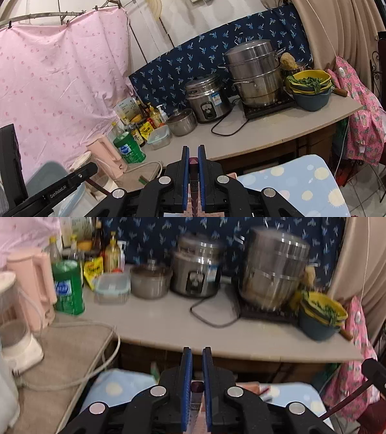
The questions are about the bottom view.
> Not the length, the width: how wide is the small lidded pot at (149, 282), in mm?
~168 mm
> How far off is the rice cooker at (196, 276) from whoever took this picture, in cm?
~83.5 cm
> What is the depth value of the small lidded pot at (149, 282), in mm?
~799 mm
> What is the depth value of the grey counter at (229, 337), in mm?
~701 mm
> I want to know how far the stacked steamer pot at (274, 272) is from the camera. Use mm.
~722 mm
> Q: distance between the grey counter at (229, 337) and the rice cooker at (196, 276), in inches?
~11.6 in
